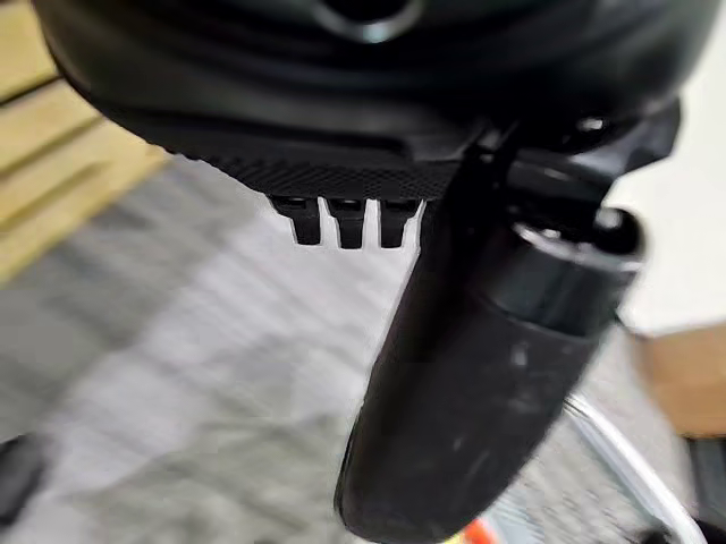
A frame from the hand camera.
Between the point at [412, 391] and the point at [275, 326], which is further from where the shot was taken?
the point at [275, 326]

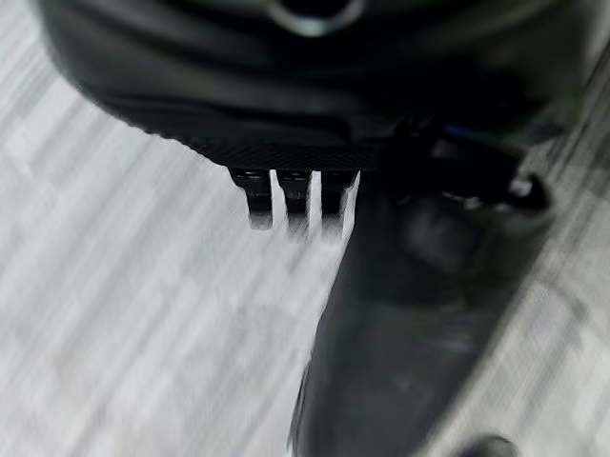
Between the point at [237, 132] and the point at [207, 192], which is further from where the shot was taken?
the point at [207, 192]

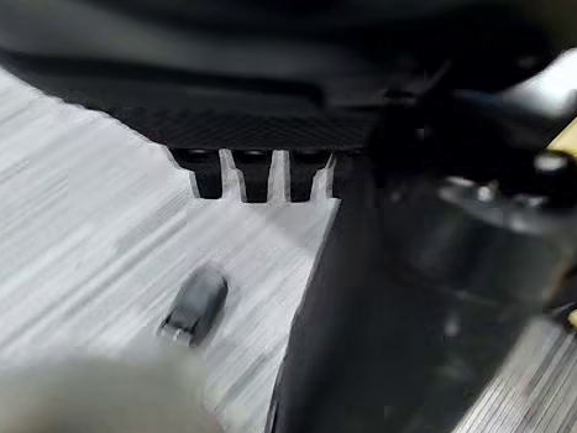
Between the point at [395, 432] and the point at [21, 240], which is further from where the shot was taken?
the point at [21, 240]

